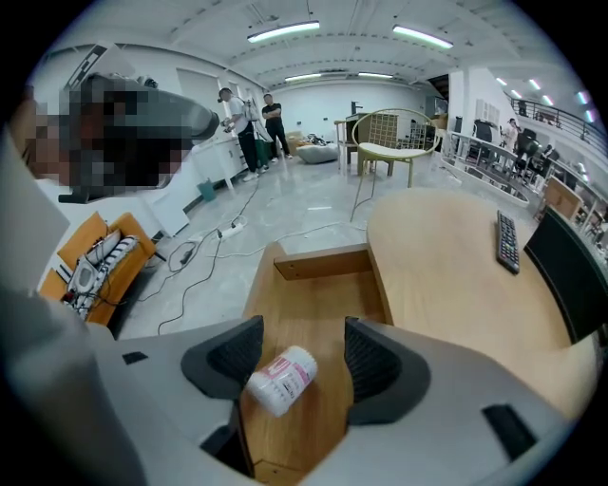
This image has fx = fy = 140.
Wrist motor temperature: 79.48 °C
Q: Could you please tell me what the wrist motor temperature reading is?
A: The wrist motor temperature reading is 79.48 °C.
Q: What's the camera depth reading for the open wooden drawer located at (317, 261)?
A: Approx. 0.242 m
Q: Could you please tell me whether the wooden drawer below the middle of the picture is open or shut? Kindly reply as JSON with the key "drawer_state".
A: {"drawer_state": "open"}
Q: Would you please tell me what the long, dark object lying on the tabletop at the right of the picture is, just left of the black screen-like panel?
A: A remote control
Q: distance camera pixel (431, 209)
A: Approx. 0.206 m
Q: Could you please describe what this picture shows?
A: A wide-angle view from a gripper shows a white bottle between its jaws over a wooden drawer, beside a light wooden table in a bright workshop-like room with a chair and people in the background.
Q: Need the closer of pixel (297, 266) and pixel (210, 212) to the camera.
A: Pixel (297, 266)
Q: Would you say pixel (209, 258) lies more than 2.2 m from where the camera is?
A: Nope
